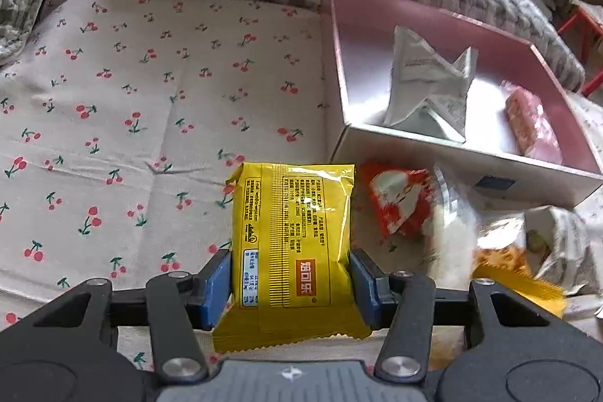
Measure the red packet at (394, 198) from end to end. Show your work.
Physical span: about 3.8 cm
Opposite edges: (394, 167), (394, 232)
Span in the image = 232 - 167 = 65 px
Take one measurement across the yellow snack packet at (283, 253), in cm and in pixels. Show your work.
Physical span: about 7.0 cm
Opposite edges: (274, 164), (292, 342)
Span in the image = sqrt((292 - 274)^2 + (342 - 164)^2) = 179 px
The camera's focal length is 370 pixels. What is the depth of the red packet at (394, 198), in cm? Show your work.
Depth = focal length * physical span / span in the image = 370 * 3.8 / 65 = 21.6 cm
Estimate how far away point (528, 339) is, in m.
0.061
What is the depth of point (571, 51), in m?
1.331
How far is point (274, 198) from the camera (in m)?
0.141
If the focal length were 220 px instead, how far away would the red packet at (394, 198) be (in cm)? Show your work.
Depth = focal length * physical span / span in the image = 220 * 3.8 / 65 = 12.9 cm
